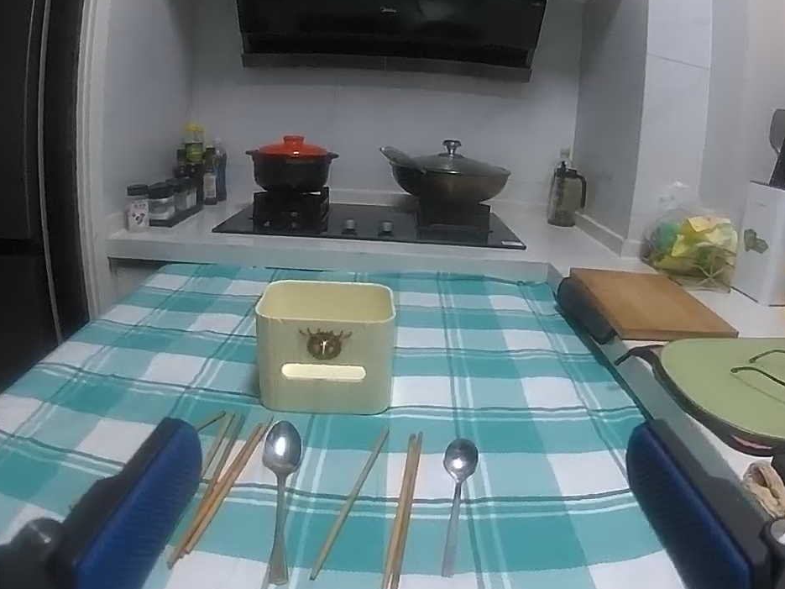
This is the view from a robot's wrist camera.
Which is farther out, the cream utensil box @ (325, 338) or the wooden board @ (646, 307)?
=> wooden board
Any idea how wide the cream utensil box @ (325, 338) is (inches)? Leave out the unit.
=> 6.3
Estimate the distance between the camera and the black range hood @ (400, 7). [inches] Leave out the unit.
=> 52.2
Camera distance of the green pan @ (767, 394) (inches)? Leave out the unit.
=> 20.3
